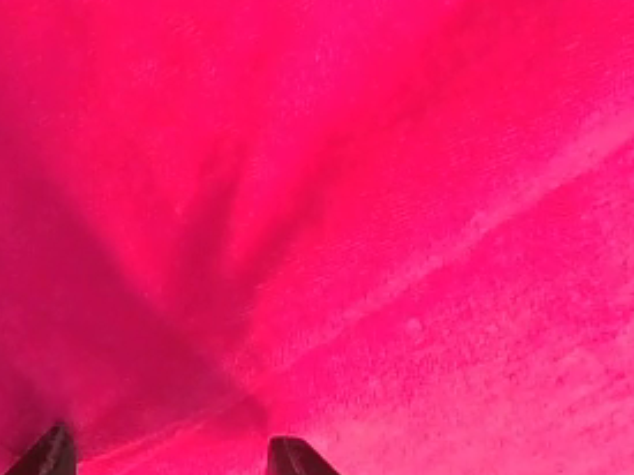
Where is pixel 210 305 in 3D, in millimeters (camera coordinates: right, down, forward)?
(-16, 10, 136)

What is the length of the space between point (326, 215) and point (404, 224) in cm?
1.2

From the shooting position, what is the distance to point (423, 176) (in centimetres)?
13.0

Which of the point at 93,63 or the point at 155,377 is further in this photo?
the point at 155,377

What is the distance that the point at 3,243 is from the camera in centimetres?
12.2

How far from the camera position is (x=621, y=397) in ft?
0.559

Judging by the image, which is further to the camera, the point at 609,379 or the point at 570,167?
the point at 609,379

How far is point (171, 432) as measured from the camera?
0.149 meters

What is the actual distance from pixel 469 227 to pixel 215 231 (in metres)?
0.037

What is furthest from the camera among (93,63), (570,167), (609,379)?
(609,379)

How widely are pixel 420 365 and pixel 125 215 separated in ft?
0.191

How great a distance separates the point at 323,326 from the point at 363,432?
0.093 ft

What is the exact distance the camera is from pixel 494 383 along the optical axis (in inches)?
6.32

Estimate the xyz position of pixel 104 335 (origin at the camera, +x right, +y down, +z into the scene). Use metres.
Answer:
(-0.032, 0.015, 0.135)

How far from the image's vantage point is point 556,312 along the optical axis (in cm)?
15.4

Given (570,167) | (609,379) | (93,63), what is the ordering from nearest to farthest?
(93,63) < (570,167) < (609,379)

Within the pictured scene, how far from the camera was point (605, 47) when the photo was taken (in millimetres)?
124

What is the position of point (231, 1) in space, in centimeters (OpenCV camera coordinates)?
(-1.0, -2.8, 11.1)

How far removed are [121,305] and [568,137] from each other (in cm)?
6.7

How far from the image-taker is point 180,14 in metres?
0.110

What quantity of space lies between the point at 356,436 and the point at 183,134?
0.069 m

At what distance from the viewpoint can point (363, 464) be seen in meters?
0.166

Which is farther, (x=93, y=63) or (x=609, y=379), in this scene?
(x=609, y=379)
